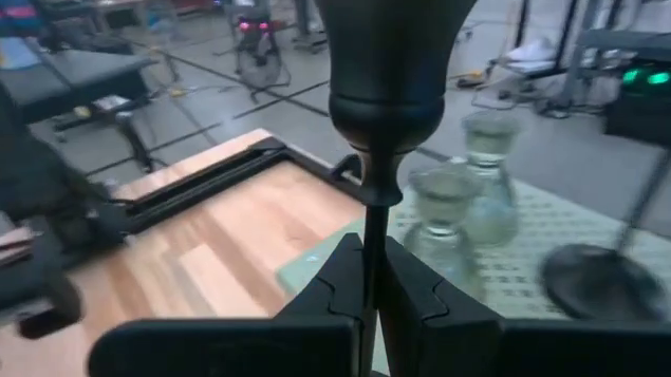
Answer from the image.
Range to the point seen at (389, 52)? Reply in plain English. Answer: The estimated depth of the point seen at (389, 52) from the camera is 7 centimeters.
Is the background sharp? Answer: No, it's blurry
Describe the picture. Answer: A black gripper is at a dark object with a thin stem, above a wooden table with clear glass vessels on a pale green surface.
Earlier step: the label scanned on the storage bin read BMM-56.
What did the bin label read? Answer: BMM-56
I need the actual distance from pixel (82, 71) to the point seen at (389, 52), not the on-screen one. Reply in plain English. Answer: A string stretched from pixel (82, 71) to the point seen at (389, 52) would measure 118 centimeters.
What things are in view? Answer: A black gripper, a dark stemmed object, two clear glass vessels, a pale green board, a wooden tabletop, a black frame and a round black base.
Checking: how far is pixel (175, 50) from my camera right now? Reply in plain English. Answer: Pixel (175, 50) is at a depth of 512 centimeters.
